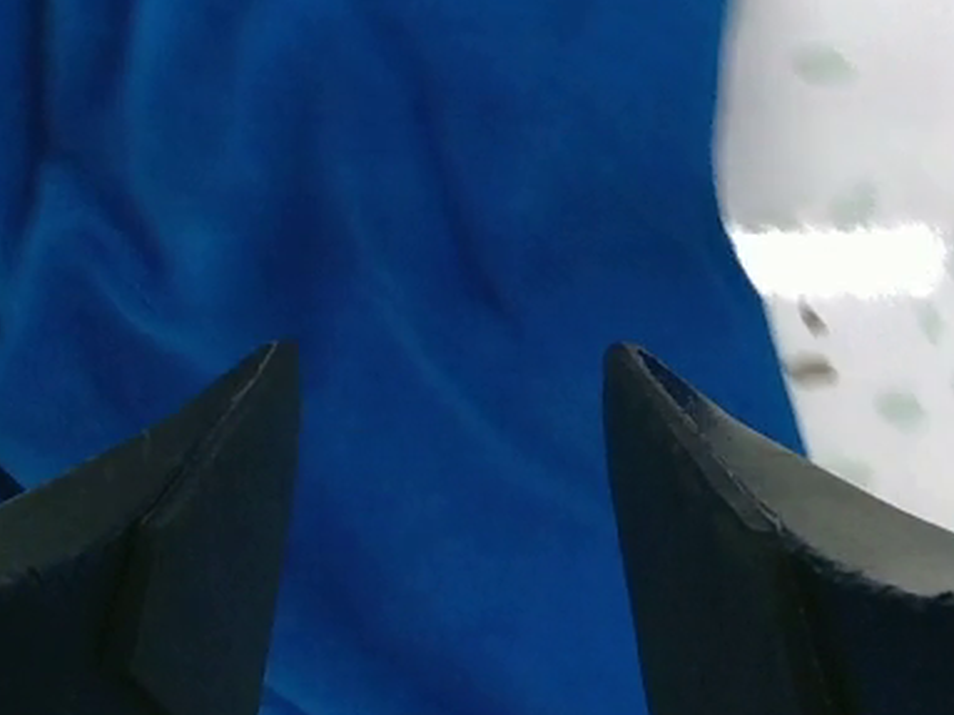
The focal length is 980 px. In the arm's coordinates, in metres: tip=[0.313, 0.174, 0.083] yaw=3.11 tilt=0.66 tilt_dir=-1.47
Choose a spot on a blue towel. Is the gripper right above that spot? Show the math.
Blue towel: at (335, 61)
Going straight down, the gripper lands at: (483, 267)
Gap right in the picture: about -0.030 m
Gap up in the picture: about 0.044 m
Picture right, in the arm's axes = (cos(yaw), sin(yaw)) = (cos(3.11), sin(3.11)) = (-1.000, 0.032)
Picture up, in the arm's axes = (-sin(yaw), cos(yaw)) = (-0.032, -1.000)
Move = gap right * picture right + gap up * picture up = -0.030 * (-1.000, 0.032) + 0.044 * (-0.032, -1.000) = (0.029, -0.045) m
Target = tip + move = (0.313, 0.174) + (0.029, -0.045) = (0.342, 0.129) m
Distance to move = sqrt(0.029^2 + (-0.045)^2) = 0.054 m
Lined up (within 0.02 m)? 0.054 >= 0.02, so no
